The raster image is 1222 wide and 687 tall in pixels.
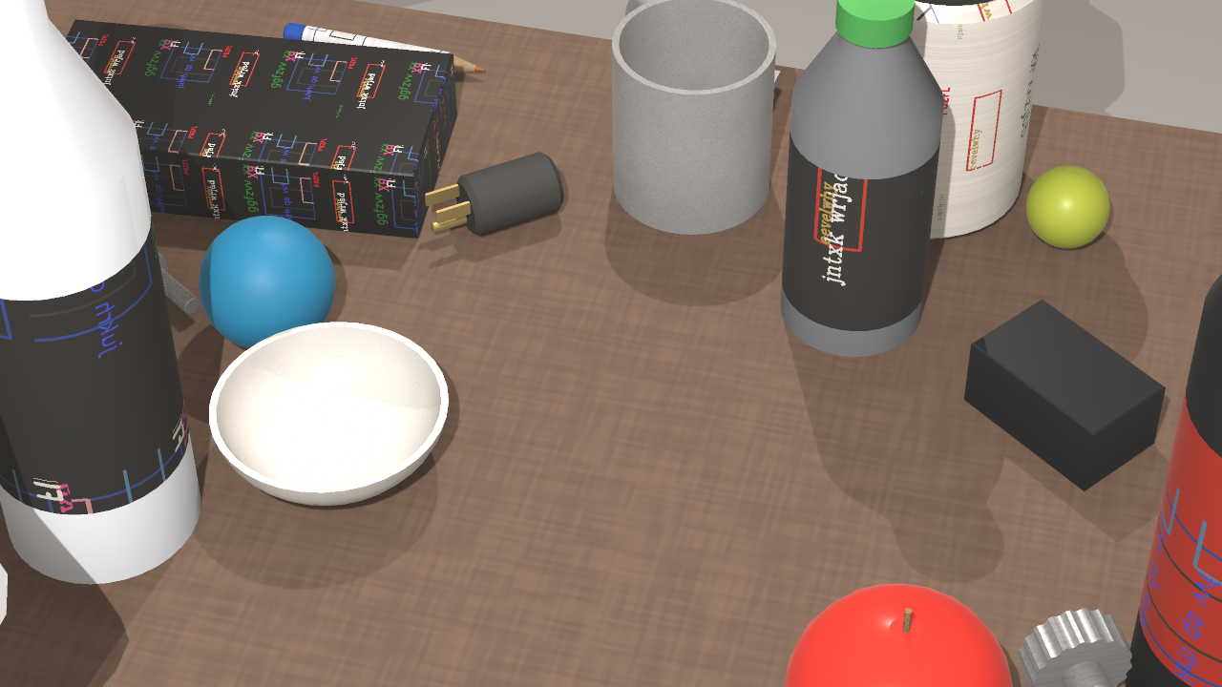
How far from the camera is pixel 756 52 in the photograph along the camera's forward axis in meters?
1.119

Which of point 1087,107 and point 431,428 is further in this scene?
point 1087,107

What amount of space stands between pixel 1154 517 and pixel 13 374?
0.442m

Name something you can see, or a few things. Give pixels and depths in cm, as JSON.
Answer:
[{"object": "block", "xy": [1063, 394], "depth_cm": 100.5}, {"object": "bottle", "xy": [861, 184], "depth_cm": 100.3}]

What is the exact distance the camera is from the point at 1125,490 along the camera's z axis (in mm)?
1013

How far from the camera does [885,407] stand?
1.047 metres

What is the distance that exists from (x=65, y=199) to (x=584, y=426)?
0.876 ft

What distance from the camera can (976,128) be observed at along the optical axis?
1.073 m

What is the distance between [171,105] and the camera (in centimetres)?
113.3

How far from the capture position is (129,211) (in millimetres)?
880

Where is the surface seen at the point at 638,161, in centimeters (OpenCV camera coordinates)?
(1.2, -7.9, 110.8)

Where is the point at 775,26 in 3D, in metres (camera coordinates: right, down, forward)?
(0.152, -0.292, 2.342)

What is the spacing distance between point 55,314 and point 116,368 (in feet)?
0.125

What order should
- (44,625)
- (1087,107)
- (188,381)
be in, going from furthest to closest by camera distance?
(1087,107) > (188,381) > (44,625)

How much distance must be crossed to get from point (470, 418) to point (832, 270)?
0.525ft

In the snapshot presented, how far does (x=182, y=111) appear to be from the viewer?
3.707 feet

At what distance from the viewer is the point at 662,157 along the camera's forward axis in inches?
43.22
